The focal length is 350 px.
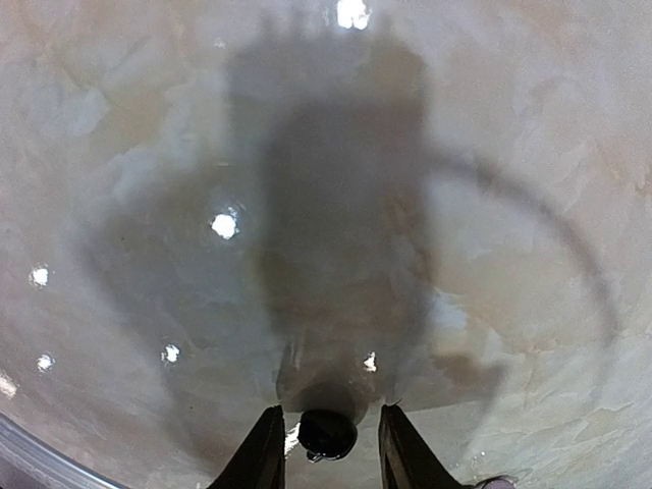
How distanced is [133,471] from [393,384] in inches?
6.10

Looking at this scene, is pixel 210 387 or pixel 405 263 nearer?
pixel 405 263

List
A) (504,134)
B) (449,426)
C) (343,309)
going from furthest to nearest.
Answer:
(449,426), (343,309), (504,134)

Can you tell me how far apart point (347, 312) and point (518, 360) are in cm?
5.5

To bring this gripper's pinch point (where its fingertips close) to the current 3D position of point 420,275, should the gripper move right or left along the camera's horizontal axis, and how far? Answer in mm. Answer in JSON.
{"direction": "right", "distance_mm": 19}

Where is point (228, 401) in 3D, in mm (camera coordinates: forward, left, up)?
(99, 31, -50)

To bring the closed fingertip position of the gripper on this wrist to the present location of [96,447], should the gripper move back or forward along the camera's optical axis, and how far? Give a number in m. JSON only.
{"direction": "forward", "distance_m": 0.037}

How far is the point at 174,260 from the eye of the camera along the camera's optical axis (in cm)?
7.5

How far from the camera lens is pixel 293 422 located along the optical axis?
0.10 meters

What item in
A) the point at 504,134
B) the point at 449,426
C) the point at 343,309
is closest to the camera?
the point at 504,134

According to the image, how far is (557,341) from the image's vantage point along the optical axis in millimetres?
85

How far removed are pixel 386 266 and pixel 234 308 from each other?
0.122 ft

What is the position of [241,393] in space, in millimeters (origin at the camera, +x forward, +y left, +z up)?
(96, 26, -46)

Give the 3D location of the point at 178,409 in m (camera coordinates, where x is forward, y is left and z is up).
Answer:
(0.104, 0.051, -0.057)

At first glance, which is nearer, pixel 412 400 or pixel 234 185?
pixel 234 185

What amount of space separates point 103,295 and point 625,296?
152 mm

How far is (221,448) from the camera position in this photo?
0.377ft

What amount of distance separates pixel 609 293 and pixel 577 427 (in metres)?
0.08

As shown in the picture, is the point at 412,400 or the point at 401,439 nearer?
the point at 401,439

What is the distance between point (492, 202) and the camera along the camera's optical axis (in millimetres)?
66

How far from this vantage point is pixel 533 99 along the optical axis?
5.6 cm

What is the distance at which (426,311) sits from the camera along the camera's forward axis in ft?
0.26

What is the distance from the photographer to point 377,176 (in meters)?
0.07

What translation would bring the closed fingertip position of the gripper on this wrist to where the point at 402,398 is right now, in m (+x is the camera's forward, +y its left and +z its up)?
(0.002, -0.021, 0.006)

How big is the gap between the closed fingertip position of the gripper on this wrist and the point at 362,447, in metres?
0.03

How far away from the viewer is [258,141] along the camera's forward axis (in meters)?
0.06
